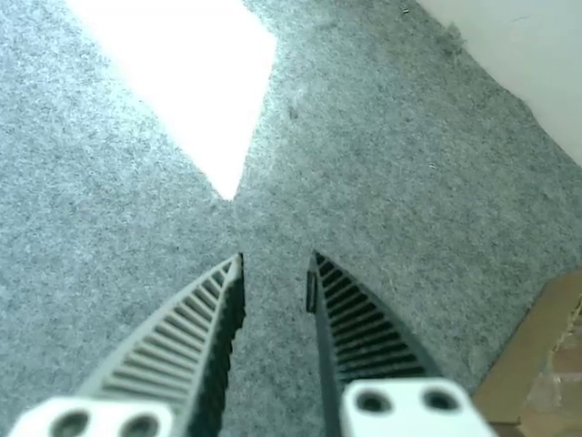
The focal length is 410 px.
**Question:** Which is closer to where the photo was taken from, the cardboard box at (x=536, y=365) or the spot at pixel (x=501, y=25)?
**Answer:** The cardboard box at (x=536, y=365)

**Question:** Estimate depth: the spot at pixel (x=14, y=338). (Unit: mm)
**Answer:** Around 213 mm

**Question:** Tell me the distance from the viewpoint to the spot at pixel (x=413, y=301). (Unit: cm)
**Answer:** Around 28.3 cm

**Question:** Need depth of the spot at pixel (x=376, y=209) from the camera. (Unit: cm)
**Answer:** Around 30.3 cm

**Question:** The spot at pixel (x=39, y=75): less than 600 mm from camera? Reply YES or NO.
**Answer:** YES

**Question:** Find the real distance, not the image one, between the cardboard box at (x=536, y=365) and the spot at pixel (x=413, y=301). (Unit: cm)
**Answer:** Around 8.2 cm

